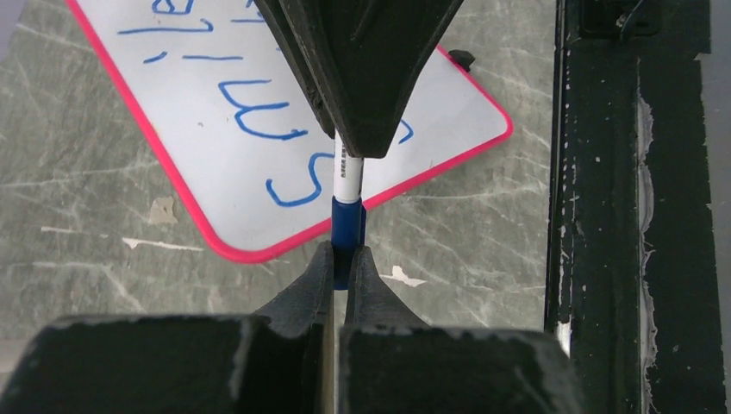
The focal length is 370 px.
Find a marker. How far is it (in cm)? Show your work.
Position in the image: (348, 213)
Endpoints: (332, 210), (364, 210)
Apparent span = 364 − 332 = 32 px
Real span ≈ 1.2 cm
Distance = focal length × real span ÷ apparent span = 370 × 1.2 ÷ 32 = 13.9 cm
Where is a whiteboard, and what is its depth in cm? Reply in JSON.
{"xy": [189, 52], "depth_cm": 25.6}
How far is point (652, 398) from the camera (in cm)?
28.3
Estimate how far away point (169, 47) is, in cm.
25.3
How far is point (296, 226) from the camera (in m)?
0.210
